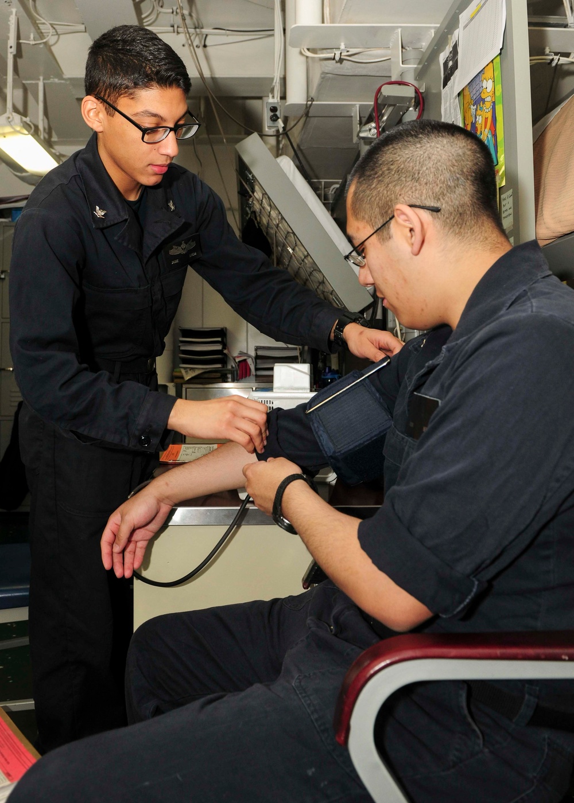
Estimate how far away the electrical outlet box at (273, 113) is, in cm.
242.4
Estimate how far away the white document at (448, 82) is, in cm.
147.4
